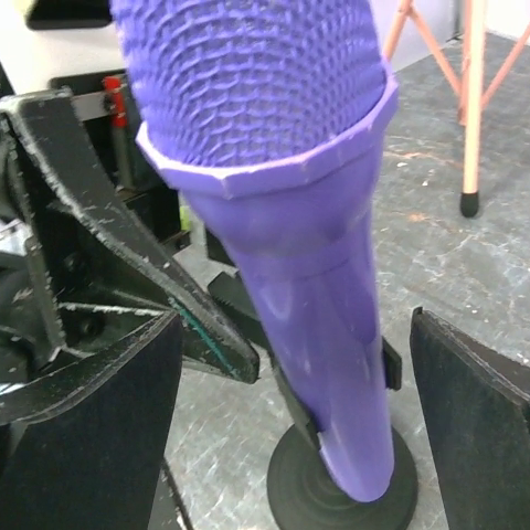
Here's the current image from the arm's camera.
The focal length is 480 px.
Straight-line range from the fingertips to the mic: 8.7 centimeters.
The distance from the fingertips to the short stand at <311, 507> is 23.5 centimeters.
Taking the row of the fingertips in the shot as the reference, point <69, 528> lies below it.
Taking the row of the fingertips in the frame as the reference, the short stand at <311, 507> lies below it.
